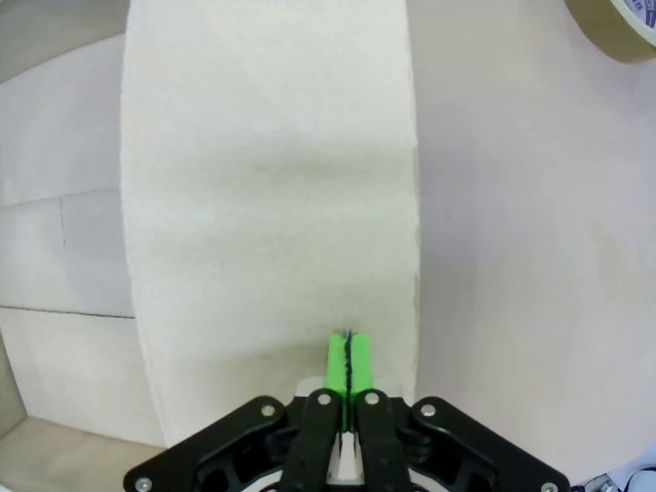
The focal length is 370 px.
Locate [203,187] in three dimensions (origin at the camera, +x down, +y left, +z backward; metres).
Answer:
(-0.026, 0.046, -0.128)

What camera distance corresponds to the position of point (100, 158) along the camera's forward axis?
0.749 feet

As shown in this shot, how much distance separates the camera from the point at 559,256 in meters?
0.237

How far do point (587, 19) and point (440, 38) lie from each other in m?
0.137

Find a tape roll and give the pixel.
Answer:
[620,26]

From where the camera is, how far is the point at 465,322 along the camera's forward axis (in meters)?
0.246

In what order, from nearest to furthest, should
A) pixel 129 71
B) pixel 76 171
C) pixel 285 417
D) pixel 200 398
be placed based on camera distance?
pixel 285 417, pixel 129 71, pixel 200 398, pixel 76 171

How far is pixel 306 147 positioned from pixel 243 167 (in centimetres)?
2.4

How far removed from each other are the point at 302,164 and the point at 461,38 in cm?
17.8

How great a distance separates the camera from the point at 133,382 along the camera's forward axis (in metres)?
0.258

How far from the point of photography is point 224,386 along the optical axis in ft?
0.464

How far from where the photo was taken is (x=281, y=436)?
9.4 cm

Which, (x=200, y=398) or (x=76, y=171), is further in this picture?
(x=76, y=171)

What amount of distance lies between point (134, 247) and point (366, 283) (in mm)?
92

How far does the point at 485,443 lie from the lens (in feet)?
0.269

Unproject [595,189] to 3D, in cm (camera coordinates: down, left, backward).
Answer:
(-5.2, -20.7, -22.8)

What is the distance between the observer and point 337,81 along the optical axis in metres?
0.125

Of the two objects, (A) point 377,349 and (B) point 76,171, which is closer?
(A) point 377,349
